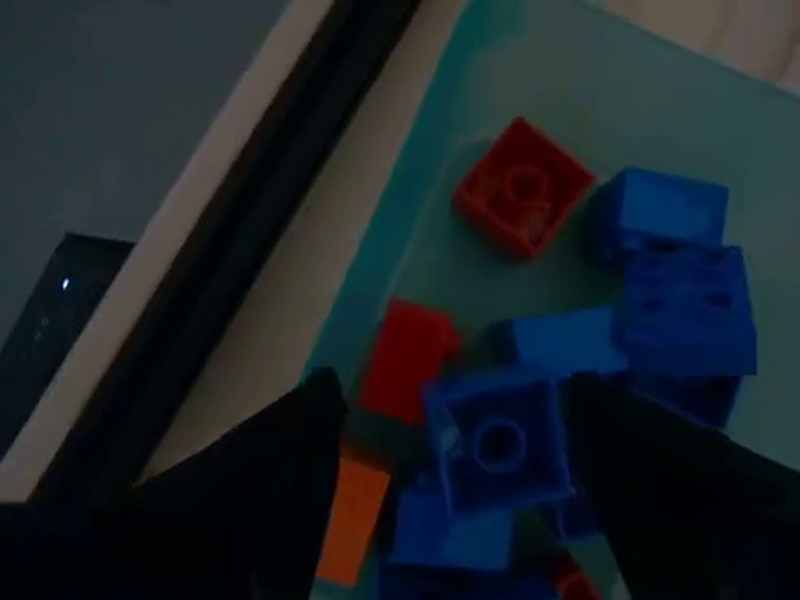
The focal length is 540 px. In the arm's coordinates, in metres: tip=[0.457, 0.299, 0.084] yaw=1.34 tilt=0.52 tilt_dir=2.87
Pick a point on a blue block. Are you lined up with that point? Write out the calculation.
Blue block: at (499, 442)
Spot straight below the gripper: (452, 399)
Offset right in the picture ≈ 0.013 m
Offset up in the picture ≈ -0.011 m
Picture right, in the arm's axes = (cos(yaw), sin(yaw)) = (cos(1.34), sin(1.34)) = (0.229, 0.973)
Picture up, in the arm's axes = (-sin(yaw), cos(yaw)) = (-0.973, 0.229)
Move = offset right × picture right + offset up × picture up = 0.013 × (0.229, 0.973) + (-0.011) × (-0.973, 0.229) = (0.014, 0.010) m
New position = tip + move = (0.457, 0.299) + (0.014, 0.010) = (0.471, 0.309) m
Length of the move = √(0.014² + 0.010²) = 0.017 m
Lined up (within 0.02 m)? 0.017 < 0.02, so yes
